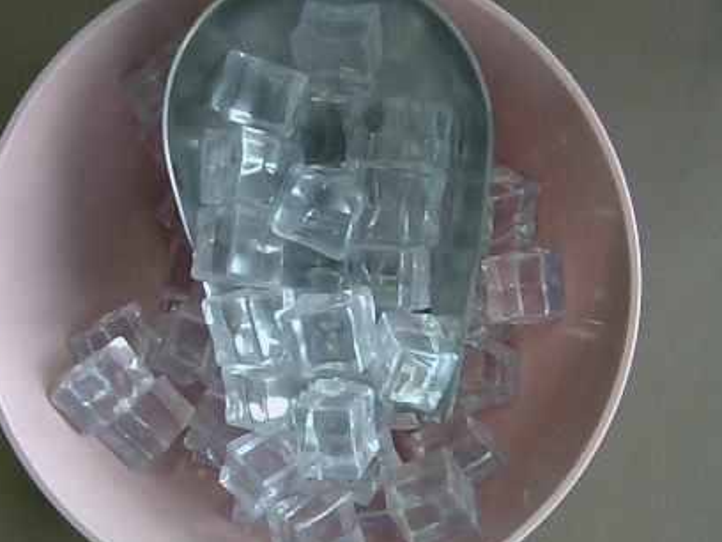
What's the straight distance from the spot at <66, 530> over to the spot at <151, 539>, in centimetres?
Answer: 10.2 cm
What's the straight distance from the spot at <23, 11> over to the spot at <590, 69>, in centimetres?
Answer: 23.9 cm
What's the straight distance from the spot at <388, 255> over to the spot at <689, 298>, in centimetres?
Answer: 15.4 cm
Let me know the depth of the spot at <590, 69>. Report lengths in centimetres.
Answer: 34.6 cm
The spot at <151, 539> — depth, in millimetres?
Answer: 256 mm
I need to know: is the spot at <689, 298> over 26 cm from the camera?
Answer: yes
